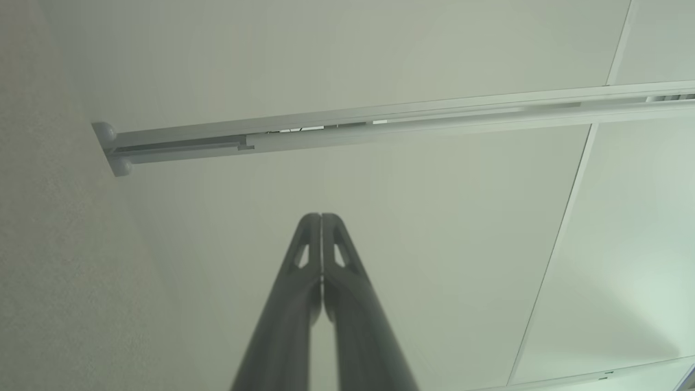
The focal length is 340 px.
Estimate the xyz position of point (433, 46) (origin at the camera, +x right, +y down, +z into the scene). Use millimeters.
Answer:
(158, -278, 636)

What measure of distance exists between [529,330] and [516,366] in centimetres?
18.5

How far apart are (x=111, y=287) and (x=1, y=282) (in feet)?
0.444

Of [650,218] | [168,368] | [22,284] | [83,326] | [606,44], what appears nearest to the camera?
[22,284]

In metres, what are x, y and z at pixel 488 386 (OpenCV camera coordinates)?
(0.500, 0.683, 1.208)

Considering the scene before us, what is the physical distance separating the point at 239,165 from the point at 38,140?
0.439 metres

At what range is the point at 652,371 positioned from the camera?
4.242ft

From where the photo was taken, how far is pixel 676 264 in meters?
1.022

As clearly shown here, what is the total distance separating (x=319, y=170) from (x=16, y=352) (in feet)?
1.879

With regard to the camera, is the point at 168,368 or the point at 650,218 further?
the point at 650,218

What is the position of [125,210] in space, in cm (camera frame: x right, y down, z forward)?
(-27.7, 1.9, 40.0)

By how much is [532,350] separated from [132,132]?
1323 millimetres

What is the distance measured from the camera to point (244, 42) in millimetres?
585

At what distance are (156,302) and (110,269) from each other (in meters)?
0.117

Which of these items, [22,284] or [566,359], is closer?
[22,284]

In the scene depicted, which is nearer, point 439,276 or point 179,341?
point 179,341

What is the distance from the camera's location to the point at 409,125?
709 mm

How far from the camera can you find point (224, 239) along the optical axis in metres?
0.785

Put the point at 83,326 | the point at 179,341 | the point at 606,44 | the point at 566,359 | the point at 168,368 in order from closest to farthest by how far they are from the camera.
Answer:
the point at 83,326
the point at 168,368
the point at 179,341
the point at 606,44
the point at 566,359

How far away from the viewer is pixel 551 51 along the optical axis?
0.671 m

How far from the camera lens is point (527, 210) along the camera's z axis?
2.812 feet

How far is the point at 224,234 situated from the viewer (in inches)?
30.67

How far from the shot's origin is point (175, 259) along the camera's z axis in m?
0.796
